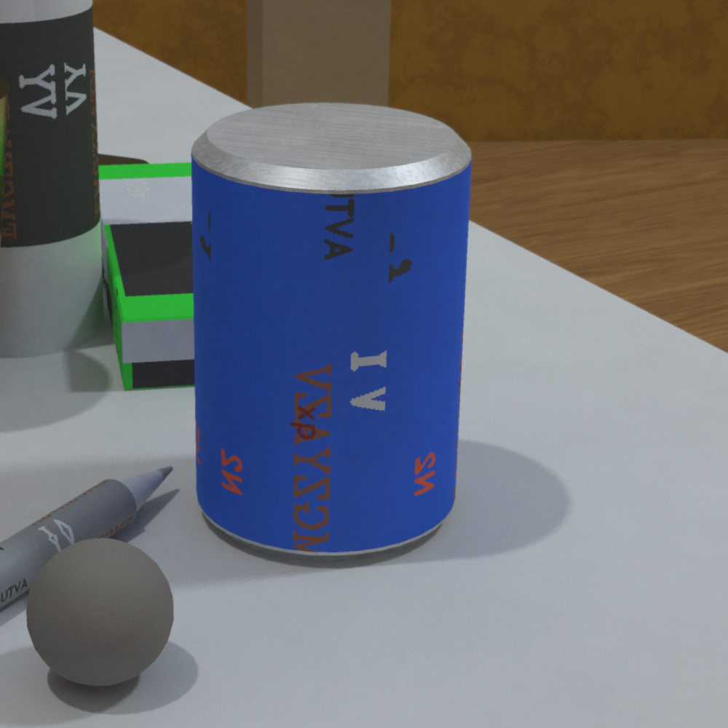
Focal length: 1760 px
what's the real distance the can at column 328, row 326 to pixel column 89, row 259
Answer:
Straight line: 18.5 cm.
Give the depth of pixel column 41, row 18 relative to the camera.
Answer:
56.2 cm, roughly.
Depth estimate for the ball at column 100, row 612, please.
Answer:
It's about 39.9 cm away.
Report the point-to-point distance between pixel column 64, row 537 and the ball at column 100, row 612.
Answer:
Approximately 6.7 cm.
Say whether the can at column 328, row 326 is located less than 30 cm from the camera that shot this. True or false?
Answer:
False
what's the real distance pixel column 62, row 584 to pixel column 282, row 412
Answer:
They're about 8.2 cm apart.
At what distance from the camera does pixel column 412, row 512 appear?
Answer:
The depth is 47.6 cm.
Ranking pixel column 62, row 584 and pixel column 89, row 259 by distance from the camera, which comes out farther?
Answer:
I'd go with pixel column 89, row 259.
